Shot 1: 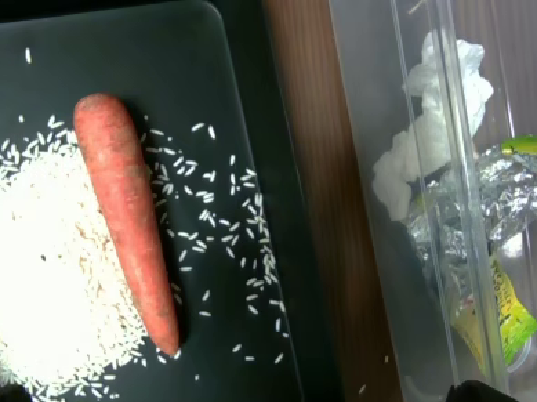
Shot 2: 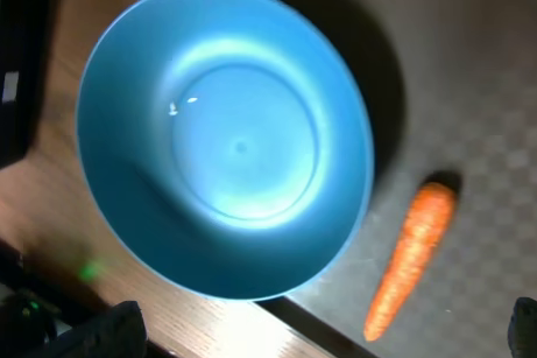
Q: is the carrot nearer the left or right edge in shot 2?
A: Right.
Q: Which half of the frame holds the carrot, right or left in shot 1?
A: Left.
